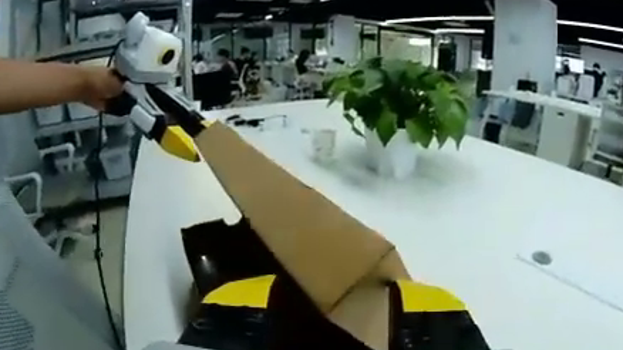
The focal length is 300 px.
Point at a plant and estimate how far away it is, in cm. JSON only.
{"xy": [404, 101], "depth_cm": 66.7}
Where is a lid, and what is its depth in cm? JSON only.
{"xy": [290, 216], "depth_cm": 14.5}
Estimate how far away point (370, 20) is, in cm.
602.6
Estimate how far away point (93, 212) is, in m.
1.718
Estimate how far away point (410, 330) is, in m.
0.072
